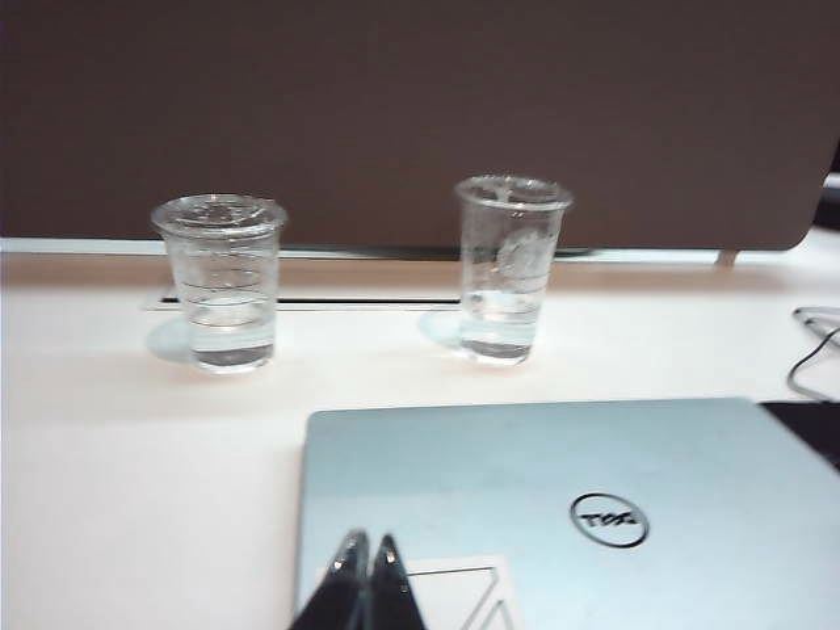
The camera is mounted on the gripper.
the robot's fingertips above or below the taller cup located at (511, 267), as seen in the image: below
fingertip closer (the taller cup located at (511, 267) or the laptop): the laptop
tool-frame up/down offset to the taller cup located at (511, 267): down by 115 mm
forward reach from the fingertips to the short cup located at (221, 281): 330 mm
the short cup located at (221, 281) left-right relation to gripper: left
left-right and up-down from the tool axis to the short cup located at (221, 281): left by 148 mm and down by 111 mm
